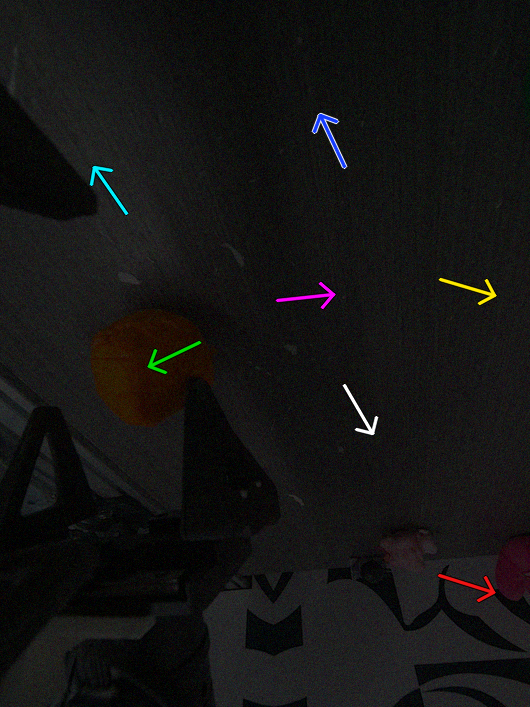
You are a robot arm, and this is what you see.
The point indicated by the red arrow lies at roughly 55.5 cm from the camera.
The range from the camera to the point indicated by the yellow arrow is 20.6 cm.
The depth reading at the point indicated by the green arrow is 17.0 cm.
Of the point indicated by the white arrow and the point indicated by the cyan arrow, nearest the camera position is the point indicated by the cyan arrow.
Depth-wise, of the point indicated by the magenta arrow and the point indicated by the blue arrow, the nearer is the point indicated by the blue arrow.
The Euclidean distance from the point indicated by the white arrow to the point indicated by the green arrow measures 20.9 cm.
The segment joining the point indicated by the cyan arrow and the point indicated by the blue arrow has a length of 9.7 cm.
